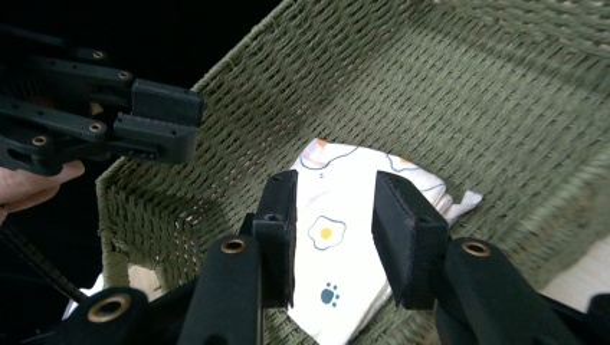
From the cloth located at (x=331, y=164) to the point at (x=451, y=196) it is 0.099 m.
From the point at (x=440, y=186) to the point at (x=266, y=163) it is 0.195 m.
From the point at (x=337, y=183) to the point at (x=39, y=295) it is 1.483 m.
